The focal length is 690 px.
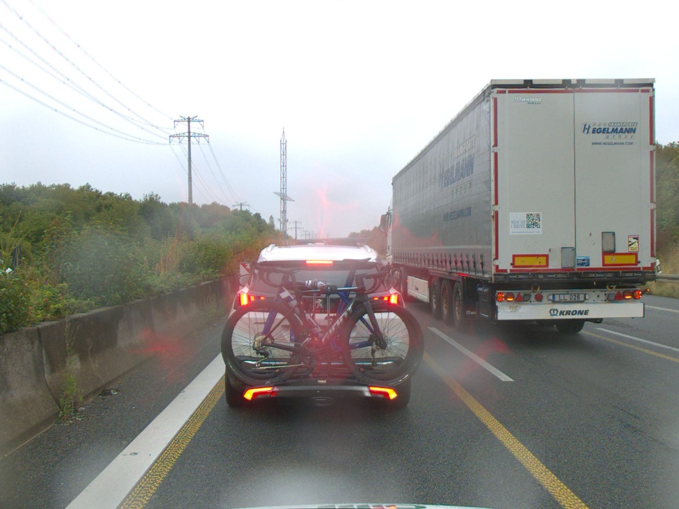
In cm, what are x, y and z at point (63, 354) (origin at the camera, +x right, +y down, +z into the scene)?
(-266, 93, 661)

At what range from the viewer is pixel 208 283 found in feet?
50.2

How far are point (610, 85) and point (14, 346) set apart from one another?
8.78 m

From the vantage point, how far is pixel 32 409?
5658mm

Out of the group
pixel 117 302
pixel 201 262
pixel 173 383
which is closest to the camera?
pixel 173 383

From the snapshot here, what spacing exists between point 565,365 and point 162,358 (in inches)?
223

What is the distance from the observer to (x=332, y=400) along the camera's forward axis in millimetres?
5375

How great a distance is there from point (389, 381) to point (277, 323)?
1.06 m

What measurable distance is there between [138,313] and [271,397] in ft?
15.1

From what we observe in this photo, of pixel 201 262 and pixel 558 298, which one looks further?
pixel 201 262

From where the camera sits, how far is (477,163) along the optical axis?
11.7m

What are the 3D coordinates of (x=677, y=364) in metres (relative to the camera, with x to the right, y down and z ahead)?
(4.74, 1.46, 9.64)

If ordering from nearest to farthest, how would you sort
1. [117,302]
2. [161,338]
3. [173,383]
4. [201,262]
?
1. [173,383]
2. [117,302]
3. [161,338]
4. [201,262]

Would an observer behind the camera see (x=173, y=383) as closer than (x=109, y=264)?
Yes

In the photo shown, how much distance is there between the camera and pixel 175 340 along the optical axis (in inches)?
420

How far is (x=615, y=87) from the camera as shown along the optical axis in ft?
33.8

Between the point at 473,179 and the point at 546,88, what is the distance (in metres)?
2.04

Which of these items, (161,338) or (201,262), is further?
(201,262)

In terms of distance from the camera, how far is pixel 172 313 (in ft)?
33.7

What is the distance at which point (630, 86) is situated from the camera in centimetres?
1032

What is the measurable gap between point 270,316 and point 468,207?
711cm

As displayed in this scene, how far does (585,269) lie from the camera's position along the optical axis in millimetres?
10277

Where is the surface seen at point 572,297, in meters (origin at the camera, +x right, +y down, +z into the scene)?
(3.61, 0.64, 10.63)
